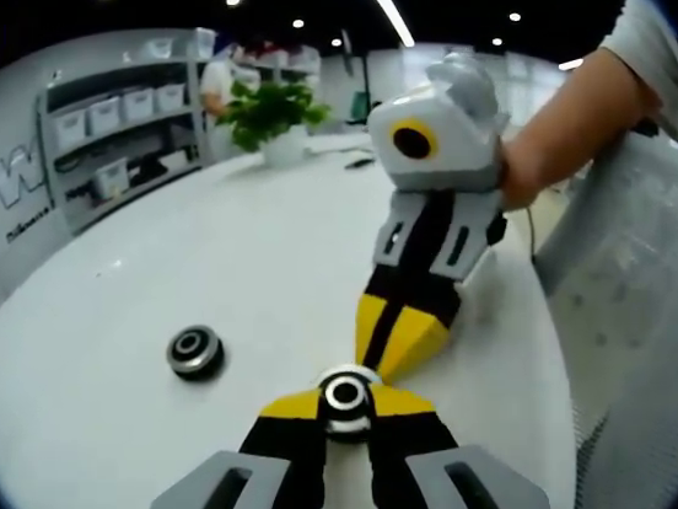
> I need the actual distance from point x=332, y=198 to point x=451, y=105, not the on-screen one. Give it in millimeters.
331 mm
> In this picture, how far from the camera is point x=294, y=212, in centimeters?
39.6 cm
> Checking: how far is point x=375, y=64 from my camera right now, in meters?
4.075 m
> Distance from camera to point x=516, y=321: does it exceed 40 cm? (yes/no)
no
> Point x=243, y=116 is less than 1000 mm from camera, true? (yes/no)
yes
